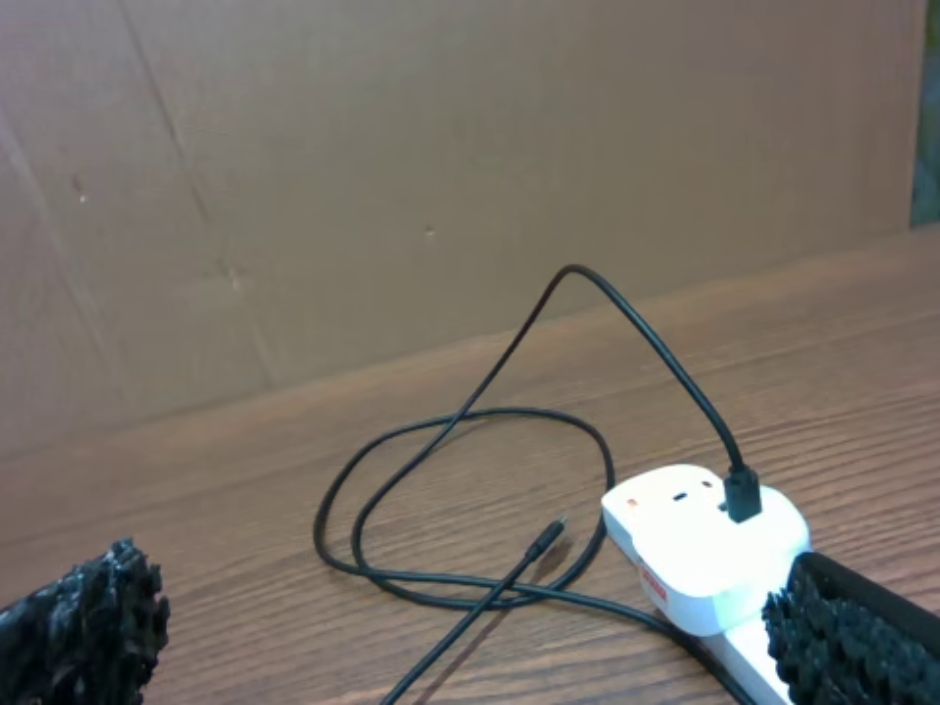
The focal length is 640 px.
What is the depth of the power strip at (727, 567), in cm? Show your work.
Physical size ~ 7.0 cm
Edge pixels: (673, 622), (790, 504)
Size in pixels = sqrt((790 - 673)**2 + (622 - 504)**2) = 166 px
Distance = focal length * physical size / size in pixels = 640 * 7.0 / 166 = 27.0 cm
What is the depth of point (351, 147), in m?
0.57
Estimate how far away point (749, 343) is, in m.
0.51
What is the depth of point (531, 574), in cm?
34.3
